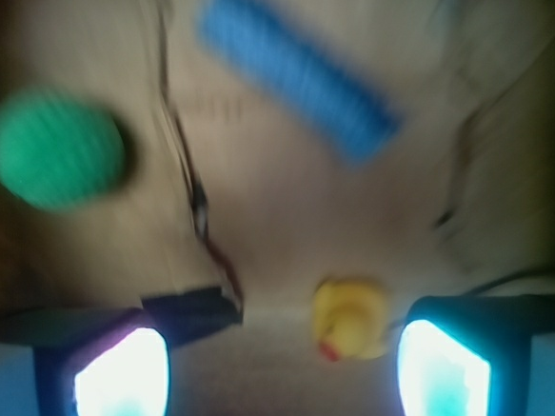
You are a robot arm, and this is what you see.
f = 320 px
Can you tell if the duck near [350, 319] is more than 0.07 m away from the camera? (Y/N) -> Y
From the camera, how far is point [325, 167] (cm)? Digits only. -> 12.8
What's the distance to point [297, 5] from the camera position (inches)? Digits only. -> 4.3
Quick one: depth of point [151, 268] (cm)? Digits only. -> 14.9
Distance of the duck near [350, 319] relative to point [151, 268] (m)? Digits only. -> 0.099
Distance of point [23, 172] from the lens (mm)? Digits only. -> 107
